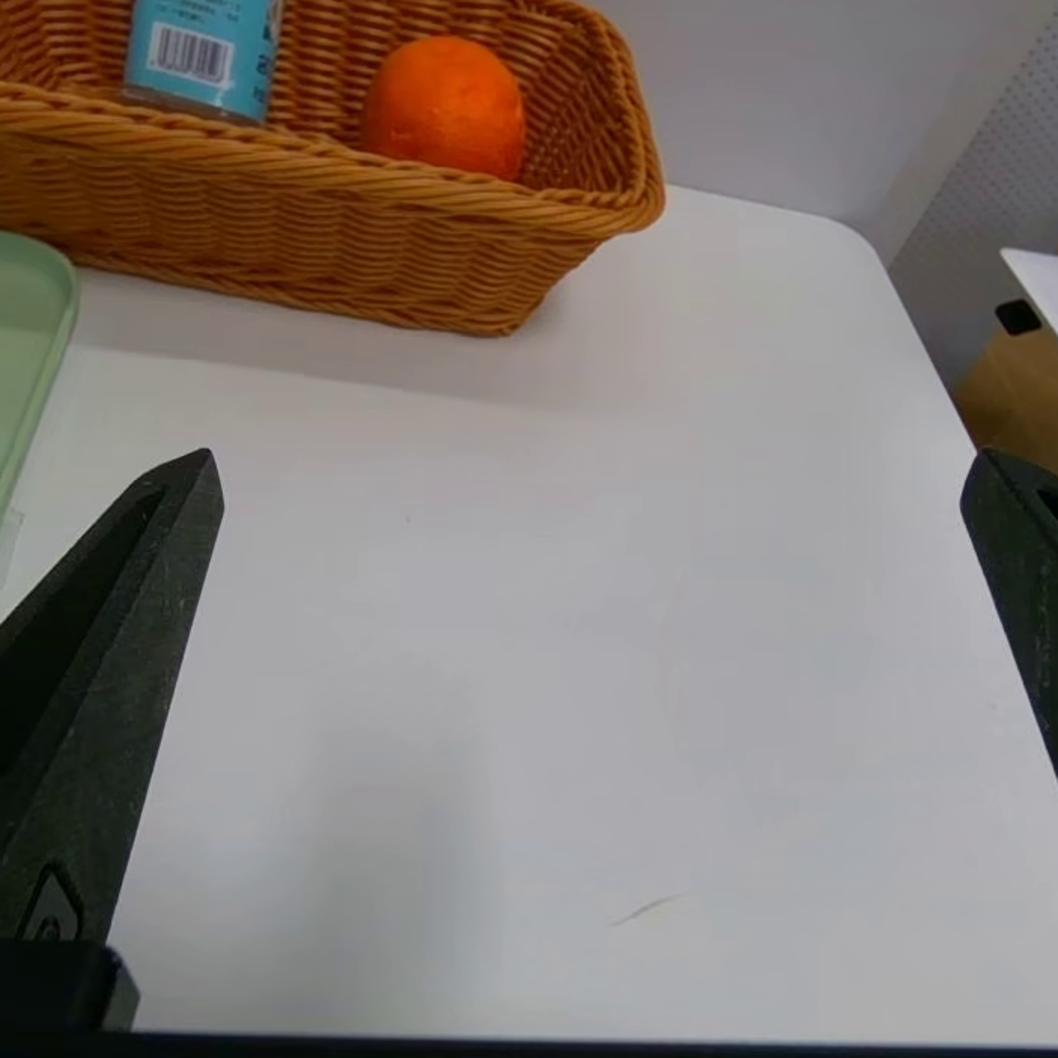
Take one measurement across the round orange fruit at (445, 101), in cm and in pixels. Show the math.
Physical size: about 6.5 cm
Edge pixels: (370, 87), (524, 116)
Apparent size = sqrt((524 - 370)^2 + (116 - 87)^2) = 157 px
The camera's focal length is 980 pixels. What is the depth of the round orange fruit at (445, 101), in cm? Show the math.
Distance = focal length * physical size / apparent size = 980 * 6.5 / 157 = 40.6 cm
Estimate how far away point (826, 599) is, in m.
0.381
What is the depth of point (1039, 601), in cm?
11.1
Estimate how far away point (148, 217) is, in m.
0.372
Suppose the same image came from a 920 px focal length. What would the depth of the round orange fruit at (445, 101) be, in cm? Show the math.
Distance = focal length * physical size / apparent size = 920 * 6.5 / 157 = 38.1 cm
